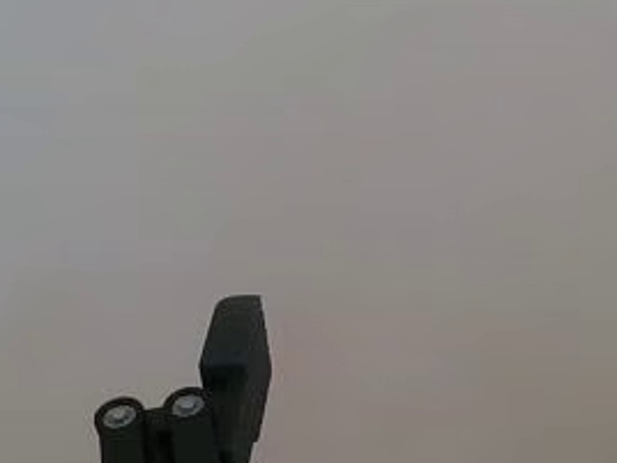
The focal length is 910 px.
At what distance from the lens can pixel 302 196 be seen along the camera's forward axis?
35.4 centimetres

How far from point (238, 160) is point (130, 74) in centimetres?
4.9

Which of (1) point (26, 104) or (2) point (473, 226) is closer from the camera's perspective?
(1) point (26, 104)

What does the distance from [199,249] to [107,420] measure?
198 millimetres

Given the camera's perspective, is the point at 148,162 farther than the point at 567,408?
No

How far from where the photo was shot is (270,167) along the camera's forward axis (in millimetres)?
347

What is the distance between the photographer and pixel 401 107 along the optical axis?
1.171 ft

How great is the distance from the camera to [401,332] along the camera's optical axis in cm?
38.1

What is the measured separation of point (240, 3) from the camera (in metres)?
0.329

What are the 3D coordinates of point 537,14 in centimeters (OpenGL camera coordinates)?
(9.5, 9.0, -36.5)

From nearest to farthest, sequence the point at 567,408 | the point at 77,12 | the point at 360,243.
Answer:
the point at 77,12 → the point at 360,243 → the point at 567,408

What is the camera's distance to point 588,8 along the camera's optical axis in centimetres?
37.1

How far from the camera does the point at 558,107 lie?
0.377 meters

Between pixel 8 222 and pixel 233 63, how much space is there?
0.095m

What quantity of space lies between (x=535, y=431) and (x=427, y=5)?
0.663 ft

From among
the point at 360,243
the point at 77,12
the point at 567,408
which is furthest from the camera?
the point at 567,408

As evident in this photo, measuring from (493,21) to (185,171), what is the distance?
0.448 ft

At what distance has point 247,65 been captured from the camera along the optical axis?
1.101ft

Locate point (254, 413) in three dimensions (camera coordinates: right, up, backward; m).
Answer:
(-0.009, -0.032, -0.162)

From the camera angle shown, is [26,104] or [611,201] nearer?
[26,104]

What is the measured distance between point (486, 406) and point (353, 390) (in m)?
0.067

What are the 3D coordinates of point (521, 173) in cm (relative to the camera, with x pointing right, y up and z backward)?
(9.1, 2.5, -38.0)

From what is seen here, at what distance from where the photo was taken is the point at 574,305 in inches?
15.94
